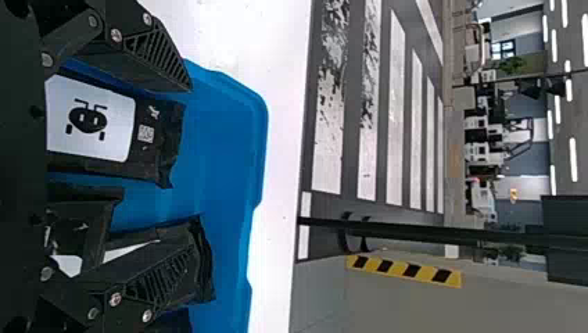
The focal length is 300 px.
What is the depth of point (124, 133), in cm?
26.3
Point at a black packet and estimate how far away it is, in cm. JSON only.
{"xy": [156, 140], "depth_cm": 28.9}
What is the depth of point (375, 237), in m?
2.828
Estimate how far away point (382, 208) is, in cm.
307.3
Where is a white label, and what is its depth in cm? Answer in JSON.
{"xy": [90, 114], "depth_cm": 24.2}
